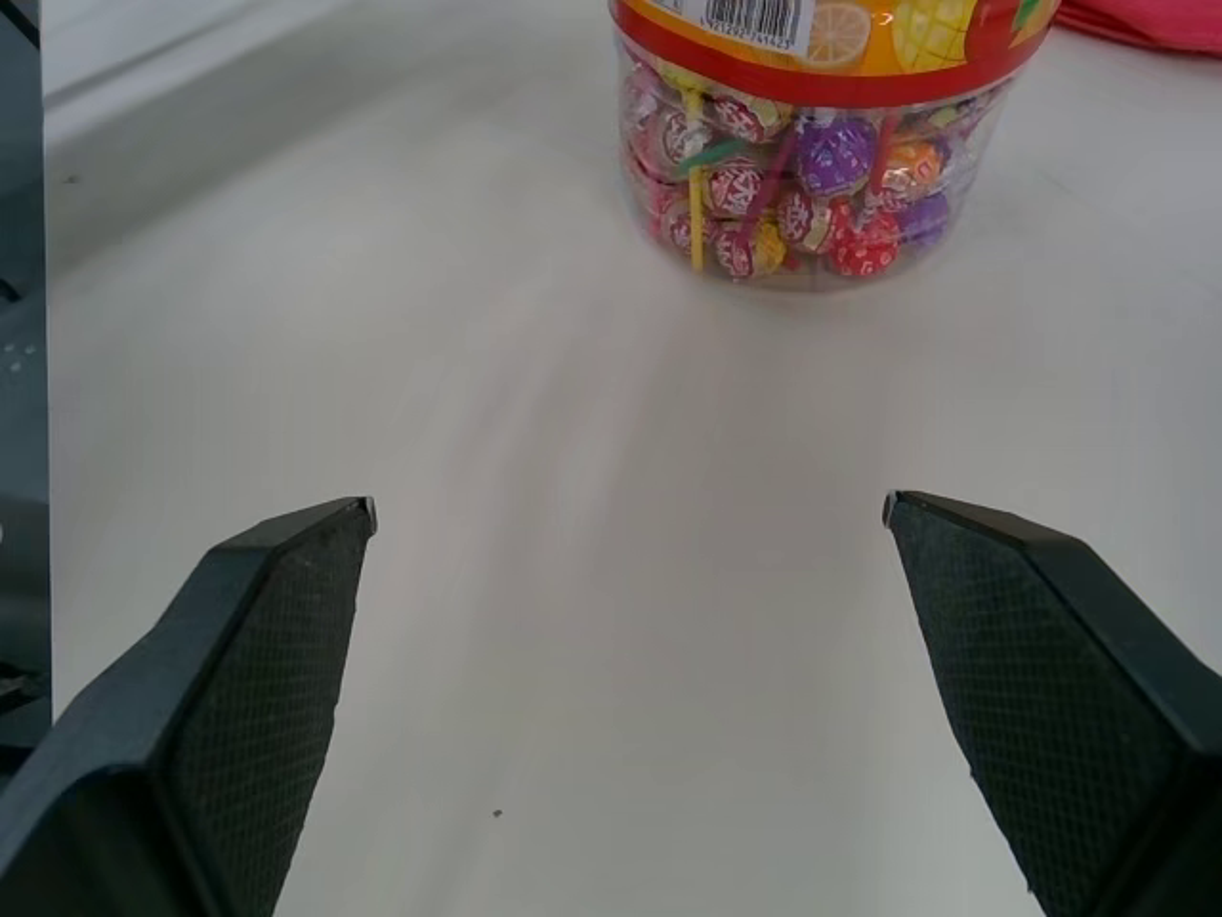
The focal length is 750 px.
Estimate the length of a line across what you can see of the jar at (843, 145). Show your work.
Real size ≈ 13.0 cm
Edge pixels: (621, 145), (986, 145)
Size in pixels = 986 - 621 = 365 px
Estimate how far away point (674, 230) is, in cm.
28.3
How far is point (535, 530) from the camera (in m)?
0.23
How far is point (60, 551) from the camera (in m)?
0.23
